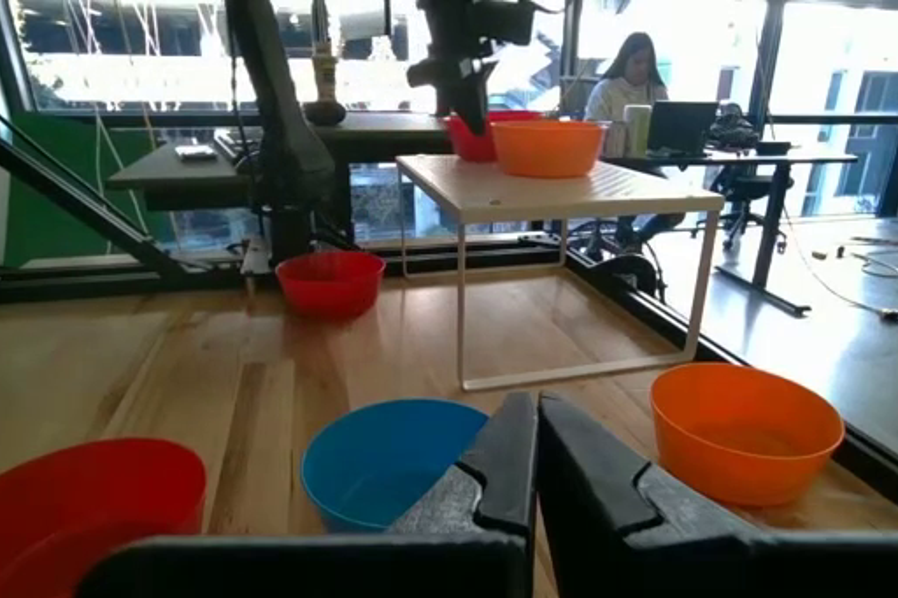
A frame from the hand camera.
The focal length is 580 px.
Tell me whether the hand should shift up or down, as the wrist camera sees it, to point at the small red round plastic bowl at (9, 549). Move down in the image.
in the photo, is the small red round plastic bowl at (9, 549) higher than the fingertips No.
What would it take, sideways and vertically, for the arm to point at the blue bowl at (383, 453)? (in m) Needs 0.08 m left and 0.15 m down to point at the blue bowl at (383, 453).
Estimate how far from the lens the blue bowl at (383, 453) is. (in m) Roughly 0.37 m.
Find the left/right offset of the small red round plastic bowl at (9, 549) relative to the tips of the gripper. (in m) My estimate is 0.26 m left.
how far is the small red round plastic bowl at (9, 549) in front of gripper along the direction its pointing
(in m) Roughly 0.14 m ahead of the tips.
